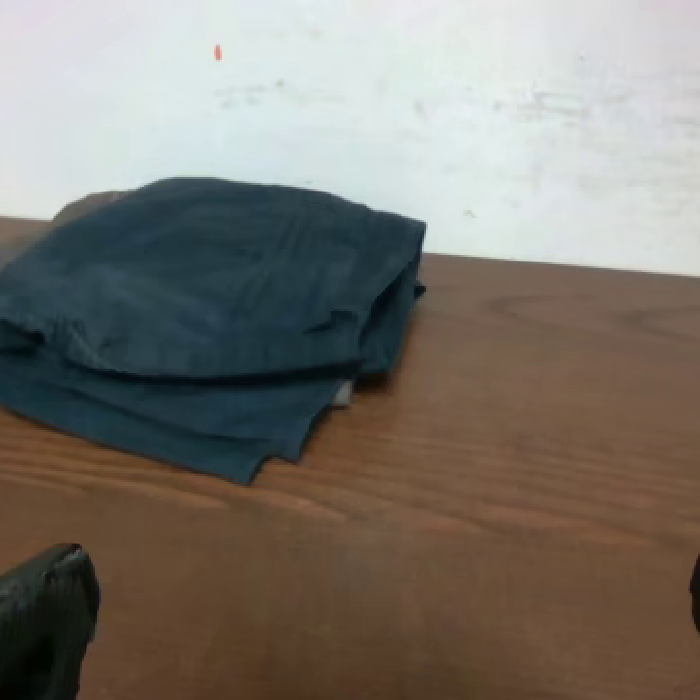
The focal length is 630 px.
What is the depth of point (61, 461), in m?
0.34
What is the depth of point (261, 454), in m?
0.35
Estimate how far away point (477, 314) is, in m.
0.52
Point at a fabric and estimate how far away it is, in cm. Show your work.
Position in the image: (179, 327)
Edges: (13, 262), (391, 368)
Span in pixels = sqrt((391 - 13)^2 + (368 - 262)^2) = 393 px
True span: about 25.2 cm
Distance from the camera = focal length * true span / span in pixels = 630 * 25.2 / 393 = 40.4 cm
